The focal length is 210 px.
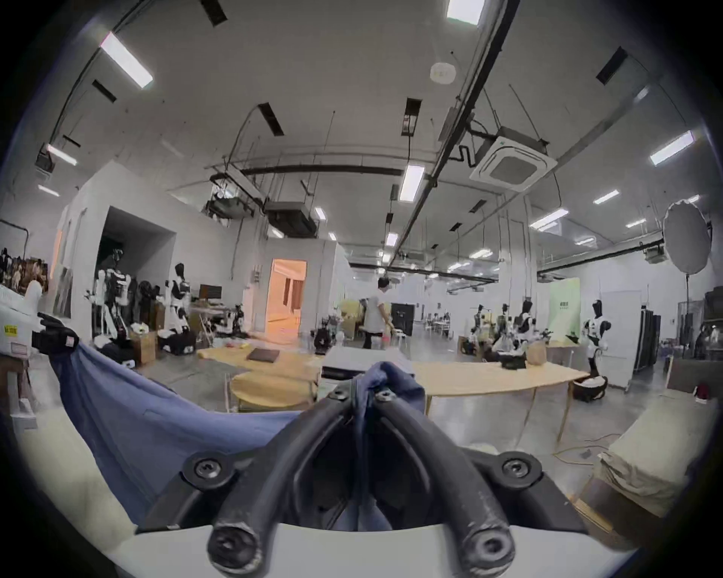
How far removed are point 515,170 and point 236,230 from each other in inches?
266.21

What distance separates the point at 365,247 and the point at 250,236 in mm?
4609

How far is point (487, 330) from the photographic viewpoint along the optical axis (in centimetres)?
561.3

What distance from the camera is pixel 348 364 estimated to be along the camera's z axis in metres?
1.259

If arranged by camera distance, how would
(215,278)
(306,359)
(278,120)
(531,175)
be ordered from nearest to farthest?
(306,359) < (531,175) < (278,120) < (215,278)

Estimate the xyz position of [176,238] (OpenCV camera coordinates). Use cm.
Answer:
(-414.5, -115.1, 353.5)

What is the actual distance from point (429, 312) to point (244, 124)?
7.914 meters

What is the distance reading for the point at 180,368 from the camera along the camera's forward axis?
214.6 centimetres

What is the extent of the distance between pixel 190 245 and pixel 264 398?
4.674 metres

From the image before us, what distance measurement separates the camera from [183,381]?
1.845 metres

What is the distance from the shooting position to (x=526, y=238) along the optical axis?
520.7 cm

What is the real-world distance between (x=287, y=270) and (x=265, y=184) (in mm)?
2790

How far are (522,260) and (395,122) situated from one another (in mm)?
5158

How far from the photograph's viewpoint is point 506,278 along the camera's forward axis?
17.879 feet

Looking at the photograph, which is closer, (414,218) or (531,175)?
(531,175)

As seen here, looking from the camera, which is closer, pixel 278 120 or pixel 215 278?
pixel 278 120

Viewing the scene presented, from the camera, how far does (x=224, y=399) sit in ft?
5.907

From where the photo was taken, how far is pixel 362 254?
8.725 m

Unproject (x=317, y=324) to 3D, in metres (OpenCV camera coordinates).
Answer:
(-1.282, 1.031, 6.109)

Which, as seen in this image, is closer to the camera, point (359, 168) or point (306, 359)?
point (306, 359)

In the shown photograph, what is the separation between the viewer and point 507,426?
1674 millimetres

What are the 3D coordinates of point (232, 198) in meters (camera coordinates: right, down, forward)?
(-3.156, -2.216, 4.307)

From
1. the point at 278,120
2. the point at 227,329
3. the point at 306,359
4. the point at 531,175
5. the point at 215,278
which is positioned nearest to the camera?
the point at 306,359
